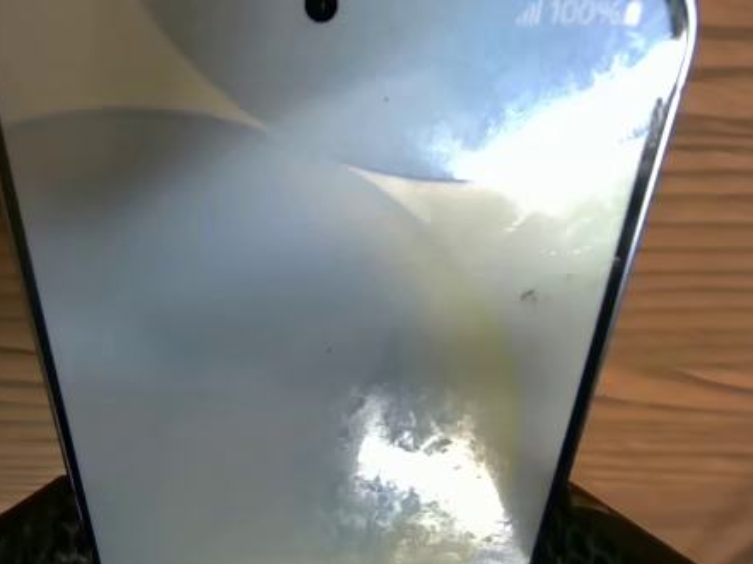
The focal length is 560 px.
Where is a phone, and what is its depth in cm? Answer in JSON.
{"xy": [326, 185], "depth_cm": 6.4}
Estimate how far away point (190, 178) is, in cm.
6.4
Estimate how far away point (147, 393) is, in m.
0.076
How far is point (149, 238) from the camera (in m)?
0.067
